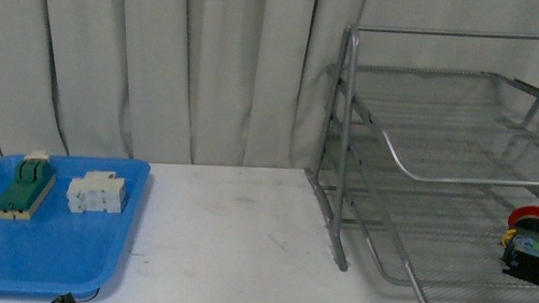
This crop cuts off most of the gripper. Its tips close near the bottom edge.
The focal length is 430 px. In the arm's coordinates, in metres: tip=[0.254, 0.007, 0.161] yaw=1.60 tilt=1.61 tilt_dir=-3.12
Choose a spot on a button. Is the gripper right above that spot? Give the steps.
Button: pixel (528, 241)
Spot straight below the gripper: below the image
Offset right in the image ≈ 0.283 m
Offset up in the image ≈ 0.240 m
Image right, in the arm's axes = (cos(yaw), sin(yaw)) = (cos(1.60), sin(1.60)) = (-0.029, 1.000)
Image up, in the arm's axes = (-sin(yaw), cos(yaw)) = (-1.000, -0.029)
Move = offset right · image right + offset up · image up = 0.283 · (-0.029, 1.000) + 0.240 · (-1.000, -0.029) = (-0.248, 0.276) m
New position = tip + move = (0.254, 0.007) + (-0.248, 0.276) = (0.006, 0.283) m
Length of the move = √((-0.248)² + 0.276²) = 0.371 m
Lined up (within 0.02 m)? 0.371 ≥ 0.02, so no
